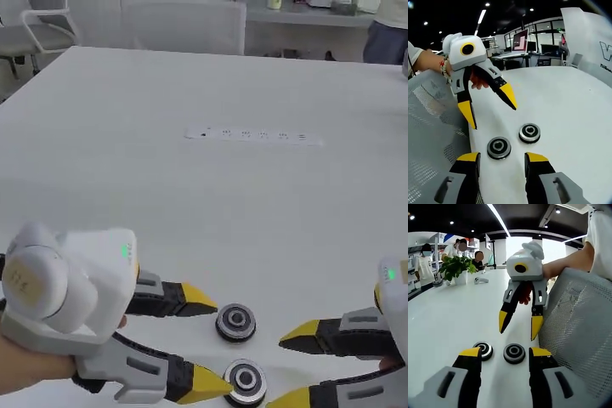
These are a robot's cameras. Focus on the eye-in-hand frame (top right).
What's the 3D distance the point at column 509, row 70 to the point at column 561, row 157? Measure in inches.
24.1

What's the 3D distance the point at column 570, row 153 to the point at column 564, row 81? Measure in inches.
16.0

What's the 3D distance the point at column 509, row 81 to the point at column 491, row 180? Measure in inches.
15.8

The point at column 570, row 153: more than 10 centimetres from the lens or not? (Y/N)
Y.

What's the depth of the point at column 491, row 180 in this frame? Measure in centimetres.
10.1

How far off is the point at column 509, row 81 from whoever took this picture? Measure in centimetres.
43.3

